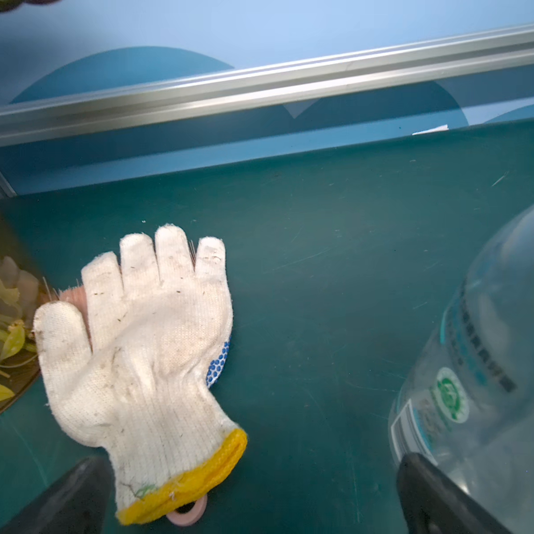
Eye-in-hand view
Sideways, where's the glove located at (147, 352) compared to the fingertips?
Left: 2.5 inches.
Estimate the distance between the camera and the glove.
7.1 inches.
